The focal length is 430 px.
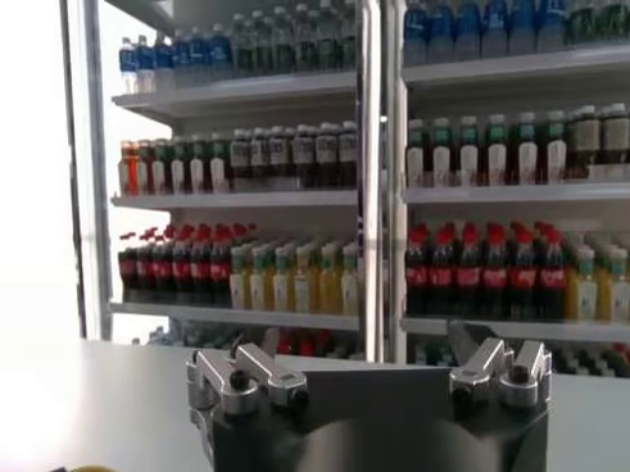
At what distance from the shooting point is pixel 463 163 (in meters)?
1.12

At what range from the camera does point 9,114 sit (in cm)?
251.8

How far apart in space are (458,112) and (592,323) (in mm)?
760

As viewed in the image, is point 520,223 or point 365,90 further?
point 520,223

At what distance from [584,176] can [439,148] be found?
37.9 centimetres

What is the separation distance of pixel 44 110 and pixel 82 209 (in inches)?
23.62

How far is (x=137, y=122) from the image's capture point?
2116 mm

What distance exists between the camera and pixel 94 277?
2314 mm

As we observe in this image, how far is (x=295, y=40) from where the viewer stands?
4.260 feet

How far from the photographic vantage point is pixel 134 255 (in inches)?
58.25

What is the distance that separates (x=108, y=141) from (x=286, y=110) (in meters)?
1.18

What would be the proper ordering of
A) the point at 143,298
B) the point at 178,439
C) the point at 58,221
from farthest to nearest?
the point at 58,221
the point at 143,298
the point at 178,439

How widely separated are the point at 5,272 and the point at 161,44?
6.349 ft

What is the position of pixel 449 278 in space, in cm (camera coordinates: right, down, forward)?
(36.7, 11.7, 112.7)

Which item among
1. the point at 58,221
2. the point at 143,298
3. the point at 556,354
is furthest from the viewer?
the point at 58,221

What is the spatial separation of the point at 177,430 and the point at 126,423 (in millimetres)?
71

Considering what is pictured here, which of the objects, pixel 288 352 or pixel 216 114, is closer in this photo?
pixel 288 352

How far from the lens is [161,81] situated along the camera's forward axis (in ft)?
4.82

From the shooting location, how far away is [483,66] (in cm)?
109.1

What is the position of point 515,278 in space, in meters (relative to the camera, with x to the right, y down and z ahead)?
(0.521, 0.112, 1.061)

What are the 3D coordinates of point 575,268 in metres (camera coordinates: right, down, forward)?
(0.669, 0.084, 1.031)

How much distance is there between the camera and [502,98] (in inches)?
52.18

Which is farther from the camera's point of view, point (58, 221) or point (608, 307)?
point (58, 221)
